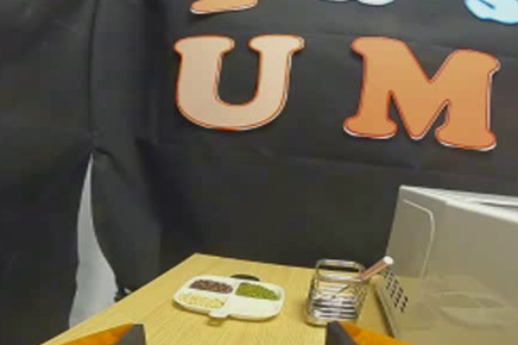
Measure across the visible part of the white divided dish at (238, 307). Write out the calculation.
Physical size ≈ 18.6 cm
Opposite edges: (175, 294), (284, 302)
Size in pixels = sqrt((284 - 175)^2 + (302 - 294)^2) = 109 px
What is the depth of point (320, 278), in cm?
56.3
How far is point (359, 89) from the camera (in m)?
0.851
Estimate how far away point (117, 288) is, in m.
1.080
